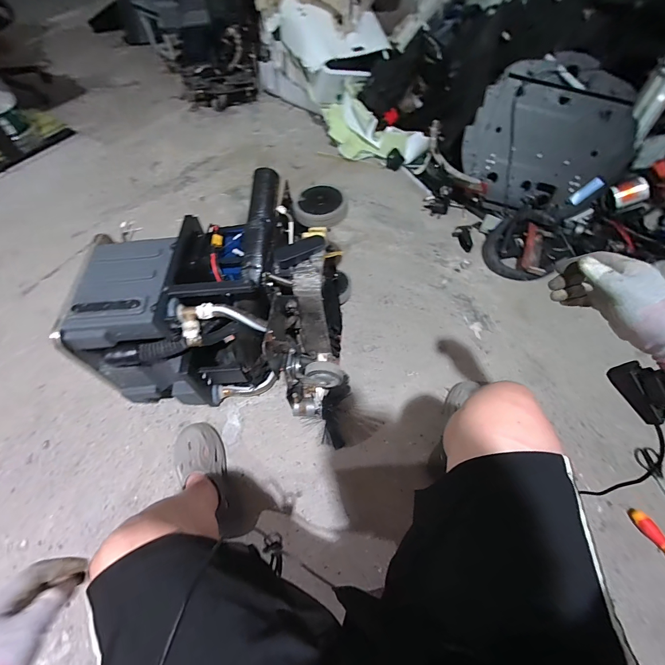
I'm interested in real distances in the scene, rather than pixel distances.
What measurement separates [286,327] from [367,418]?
0.366 m

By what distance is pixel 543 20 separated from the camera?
108.5 cm

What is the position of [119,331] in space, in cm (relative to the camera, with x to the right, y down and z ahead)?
(-46.8, -0.2, 74.9)

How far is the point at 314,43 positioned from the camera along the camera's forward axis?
1.515 meters

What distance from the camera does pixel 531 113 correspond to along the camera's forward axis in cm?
109.3

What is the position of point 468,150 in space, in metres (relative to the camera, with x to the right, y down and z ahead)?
(0.478, -0.642, 1.203)

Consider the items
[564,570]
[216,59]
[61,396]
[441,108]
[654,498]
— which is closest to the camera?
[564,570]

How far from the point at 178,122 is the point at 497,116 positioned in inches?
63.13

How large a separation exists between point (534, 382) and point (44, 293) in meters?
1.717

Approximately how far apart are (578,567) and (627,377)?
0.221 m

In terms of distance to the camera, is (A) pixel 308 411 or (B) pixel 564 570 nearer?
(B) pixel 564 570

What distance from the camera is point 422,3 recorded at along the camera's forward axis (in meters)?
1.605

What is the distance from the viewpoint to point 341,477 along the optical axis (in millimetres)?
908

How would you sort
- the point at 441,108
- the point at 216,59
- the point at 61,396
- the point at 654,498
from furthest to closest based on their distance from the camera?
the point at 216,59 → the point at 441,108 → the point at 61,396 → the point at 654,498

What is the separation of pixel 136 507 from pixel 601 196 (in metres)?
1.662

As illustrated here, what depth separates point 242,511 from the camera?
878mm

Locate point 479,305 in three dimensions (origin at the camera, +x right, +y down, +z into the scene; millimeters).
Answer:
(498, -92, 1156)

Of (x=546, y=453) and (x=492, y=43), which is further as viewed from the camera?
(x=492, y=43)

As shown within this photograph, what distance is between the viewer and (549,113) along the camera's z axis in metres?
1.083

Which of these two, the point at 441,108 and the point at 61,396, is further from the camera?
the point at 441,108

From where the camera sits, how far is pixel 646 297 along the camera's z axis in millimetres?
371

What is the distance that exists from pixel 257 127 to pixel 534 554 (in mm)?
1986

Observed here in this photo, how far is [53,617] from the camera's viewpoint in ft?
1.080
